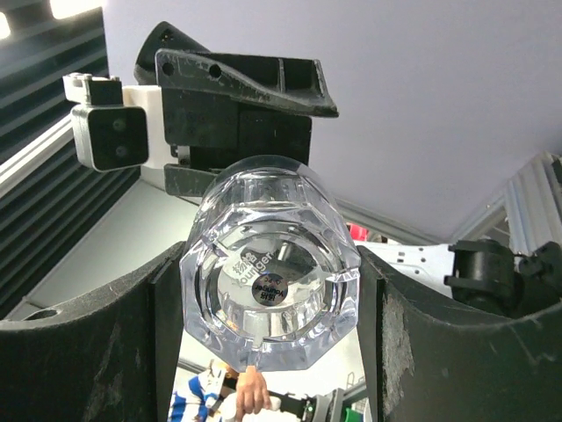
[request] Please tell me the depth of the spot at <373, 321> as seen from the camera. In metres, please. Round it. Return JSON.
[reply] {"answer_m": 0.11}
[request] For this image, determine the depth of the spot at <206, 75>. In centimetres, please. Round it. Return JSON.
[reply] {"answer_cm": 19}
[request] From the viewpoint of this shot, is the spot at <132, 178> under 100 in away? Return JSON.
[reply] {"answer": false}
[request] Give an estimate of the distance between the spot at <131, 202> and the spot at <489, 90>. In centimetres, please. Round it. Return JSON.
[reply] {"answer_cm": 336}
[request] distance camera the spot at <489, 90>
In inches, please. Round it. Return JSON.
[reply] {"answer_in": 22}
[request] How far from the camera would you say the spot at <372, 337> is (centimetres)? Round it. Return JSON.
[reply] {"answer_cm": 11}
